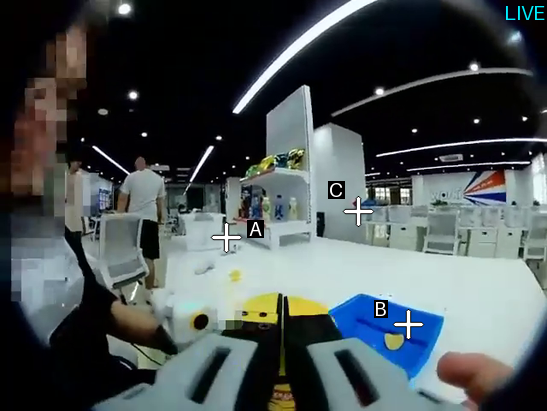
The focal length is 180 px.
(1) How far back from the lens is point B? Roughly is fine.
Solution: 25 cm
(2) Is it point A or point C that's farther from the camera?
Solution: point C
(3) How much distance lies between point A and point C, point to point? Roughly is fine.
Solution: 213 cm
